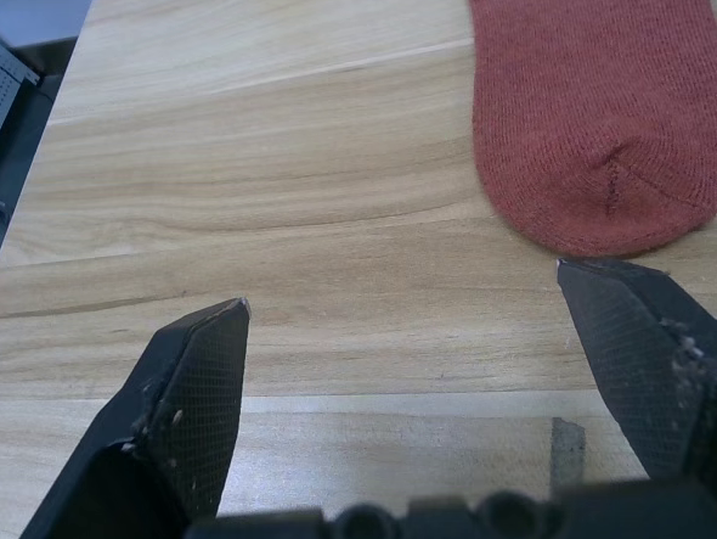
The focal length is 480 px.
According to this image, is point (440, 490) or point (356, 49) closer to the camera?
point (440, 490)

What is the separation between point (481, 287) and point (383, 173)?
0.206 ft

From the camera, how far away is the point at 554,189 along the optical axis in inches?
6.23

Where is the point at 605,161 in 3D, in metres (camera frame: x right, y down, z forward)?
(0.079, -0.034, 0.152)

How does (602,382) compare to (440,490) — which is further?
(440,490)

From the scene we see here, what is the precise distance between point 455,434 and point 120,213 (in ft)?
0.599

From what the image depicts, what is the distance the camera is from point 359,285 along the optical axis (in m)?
0.174

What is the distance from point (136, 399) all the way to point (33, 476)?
0.163m

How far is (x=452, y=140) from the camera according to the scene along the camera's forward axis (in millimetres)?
190

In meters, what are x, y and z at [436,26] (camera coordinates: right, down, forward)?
(0.037, -0.113, 0.224)

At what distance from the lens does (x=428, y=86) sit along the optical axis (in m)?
0.207

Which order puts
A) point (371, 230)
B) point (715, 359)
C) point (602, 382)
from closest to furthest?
point (715, 359)
point (602, 382)
point (371, 230)

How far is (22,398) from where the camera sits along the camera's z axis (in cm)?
20.1

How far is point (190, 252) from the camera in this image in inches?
8.12

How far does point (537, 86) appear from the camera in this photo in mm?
185

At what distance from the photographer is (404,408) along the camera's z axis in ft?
0.501

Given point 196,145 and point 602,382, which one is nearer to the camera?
point 602,382

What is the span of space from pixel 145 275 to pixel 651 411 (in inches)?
7.65

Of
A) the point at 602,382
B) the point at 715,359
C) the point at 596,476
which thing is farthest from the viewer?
the point at 596,476

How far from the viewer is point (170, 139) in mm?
244

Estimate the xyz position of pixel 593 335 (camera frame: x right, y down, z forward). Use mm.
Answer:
(46, 13, 93)

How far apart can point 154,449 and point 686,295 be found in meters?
0.079

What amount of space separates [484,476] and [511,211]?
8.5 centimetres
